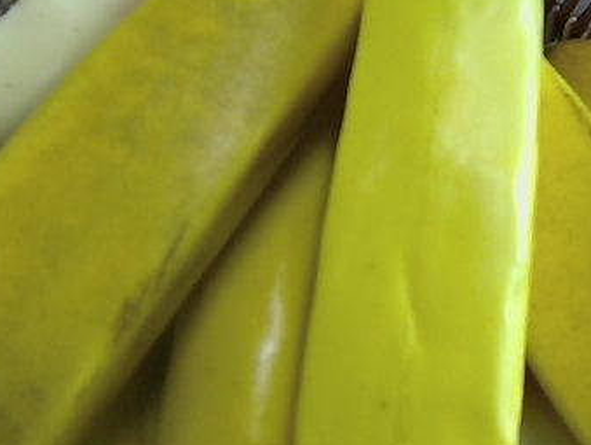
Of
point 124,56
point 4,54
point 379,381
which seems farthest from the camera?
point 4,54

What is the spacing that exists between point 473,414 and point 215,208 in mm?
54

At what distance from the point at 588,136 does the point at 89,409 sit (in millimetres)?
101

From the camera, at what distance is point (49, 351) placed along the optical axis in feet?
0.448

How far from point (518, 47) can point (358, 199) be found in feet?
0.117

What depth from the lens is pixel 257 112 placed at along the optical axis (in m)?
0.138

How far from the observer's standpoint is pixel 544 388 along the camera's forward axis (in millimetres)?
148

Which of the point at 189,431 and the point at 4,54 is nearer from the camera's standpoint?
the point at 189,431

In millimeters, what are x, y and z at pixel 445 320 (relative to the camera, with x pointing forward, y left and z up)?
(117, -22, -14)

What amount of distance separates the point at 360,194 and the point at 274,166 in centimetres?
2.5

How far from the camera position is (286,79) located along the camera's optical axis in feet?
0.454

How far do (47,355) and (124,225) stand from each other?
2.4cm

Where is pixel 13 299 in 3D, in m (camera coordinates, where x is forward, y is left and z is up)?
(0.136, 0.046, -0.012)

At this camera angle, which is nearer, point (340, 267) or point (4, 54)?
point (340, 267)

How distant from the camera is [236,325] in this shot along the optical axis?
137 mm

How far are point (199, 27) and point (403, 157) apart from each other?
0.044 meters

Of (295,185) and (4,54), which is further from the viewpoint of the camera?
(4,54)

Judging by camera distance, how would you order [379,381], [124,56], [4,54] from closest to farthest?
[379,381], [124,56], [4,54]

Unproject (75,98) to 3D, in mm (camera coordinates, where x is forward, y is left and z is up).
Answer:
(140, 38, 21)

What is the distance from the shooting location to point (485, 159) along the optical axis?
120 millimetres

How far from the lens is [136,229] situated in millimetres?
136

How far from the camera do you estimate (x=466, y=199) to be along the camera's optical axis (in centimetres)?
11.9

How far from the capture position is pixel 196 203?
5.40 inches
